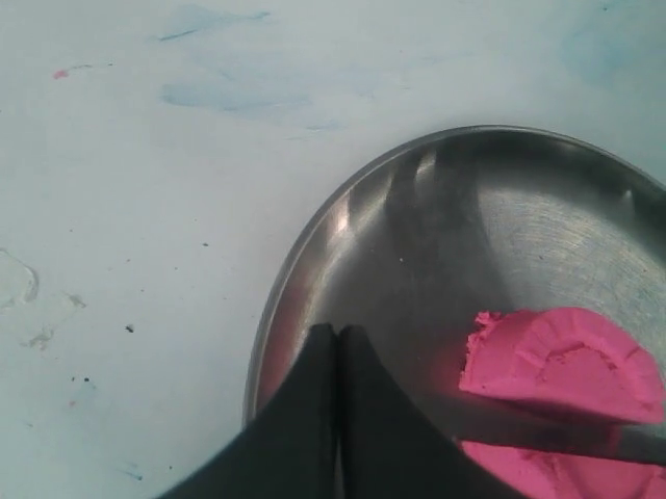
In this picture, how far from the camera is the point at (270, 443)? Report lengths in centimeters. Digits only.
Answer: 7.1
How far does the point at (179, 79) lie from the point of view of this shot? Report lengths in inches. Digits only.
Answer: 8.5
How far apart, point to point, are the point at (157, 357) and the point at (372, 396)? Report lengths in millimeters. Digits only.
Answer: 111
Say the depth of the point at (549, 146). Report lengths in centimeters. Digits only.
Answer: 24.5
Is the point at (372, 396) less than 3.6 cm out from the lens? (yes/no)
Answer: No.
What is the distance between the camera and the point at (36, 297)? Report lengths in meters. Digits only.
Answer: 0.170
